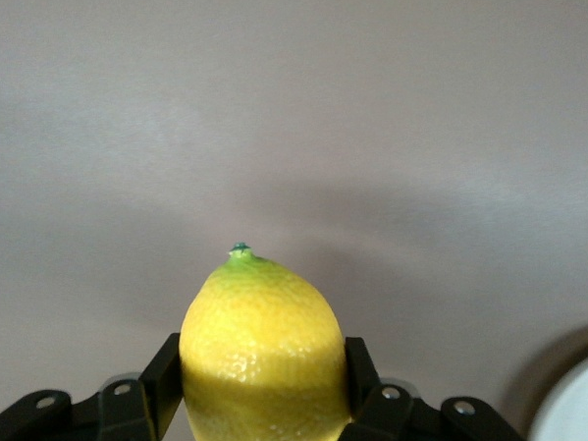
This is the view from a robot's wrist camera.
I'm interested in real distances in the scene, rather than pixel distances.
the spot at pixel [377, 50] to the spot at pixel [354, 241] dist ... 13 centimeters.
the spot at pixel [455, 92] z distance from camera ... 26 centimeters.
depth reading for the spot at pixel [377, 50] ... 25 centimeters.
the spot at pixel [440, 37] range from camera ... 26 centimeters.
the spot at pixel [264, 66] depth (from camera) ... 25 centimeters.
